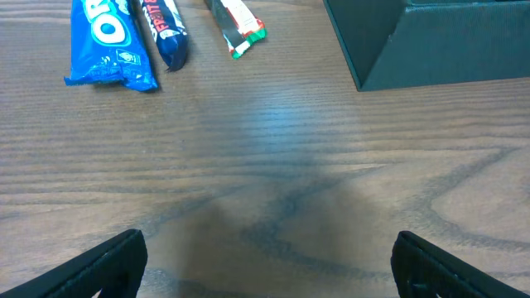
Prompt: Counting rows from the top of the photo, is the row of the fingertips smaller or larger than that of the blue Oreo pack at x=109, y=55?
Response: Larger

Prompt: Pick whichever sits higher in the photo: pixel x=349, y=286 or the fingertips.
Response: The fingertips

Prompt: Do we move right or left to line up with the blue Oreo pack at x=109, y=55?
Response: Left

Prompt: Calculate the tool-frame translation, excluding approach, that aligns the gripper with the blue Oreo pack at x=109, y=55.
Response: 11.4 cm to the left and 4.9 cm up

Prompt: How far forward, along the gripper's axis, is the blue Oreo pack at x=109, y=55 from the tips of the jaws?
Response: 13.4 cm

